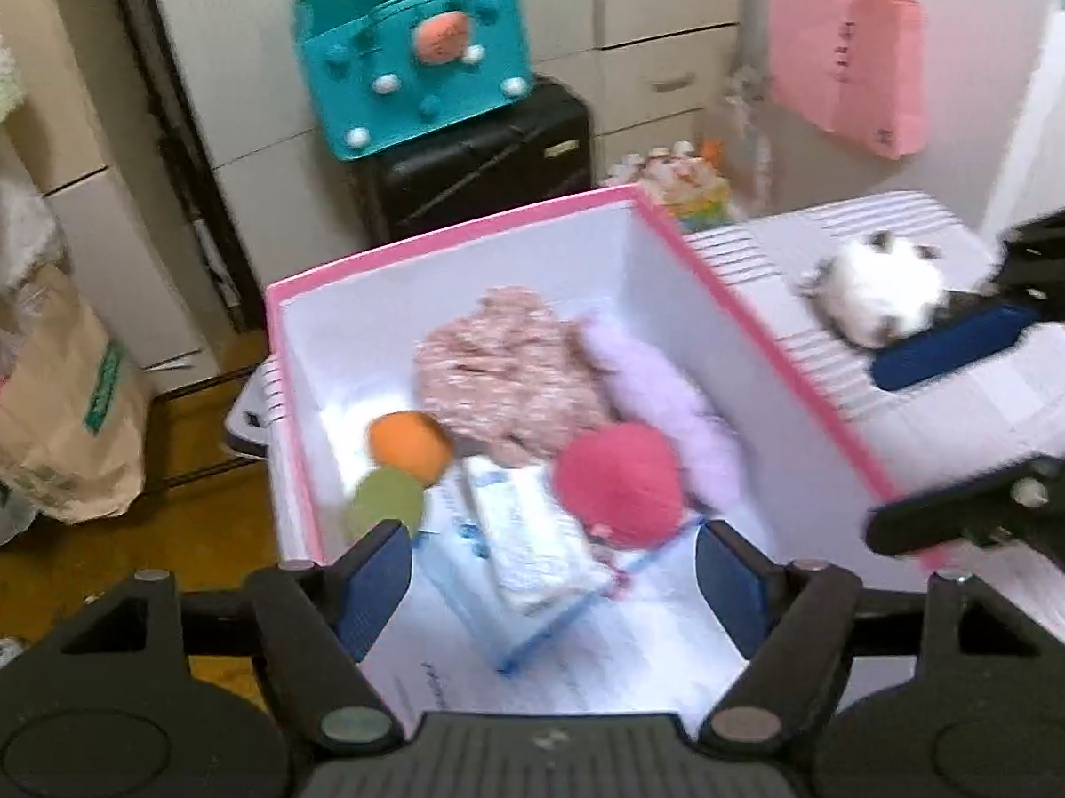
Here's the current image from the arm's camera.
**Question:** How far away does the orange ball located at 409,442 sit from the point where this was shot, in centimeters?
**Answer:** 32.6 cm

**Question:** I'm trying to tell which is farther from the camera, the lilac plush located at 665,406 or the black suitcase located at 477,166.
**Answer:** the black suitcase

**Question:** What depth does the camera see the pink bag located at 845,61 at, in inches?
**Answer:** 34.7 in

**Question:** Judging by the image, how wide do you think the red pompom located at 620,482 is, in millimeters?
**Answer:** 57 mm

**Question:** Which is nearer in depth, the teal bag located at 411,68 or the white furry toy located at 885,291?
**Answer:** the white furry toy

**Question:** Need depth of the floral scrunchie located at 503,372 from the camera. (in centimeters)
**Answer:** 30.0 cm

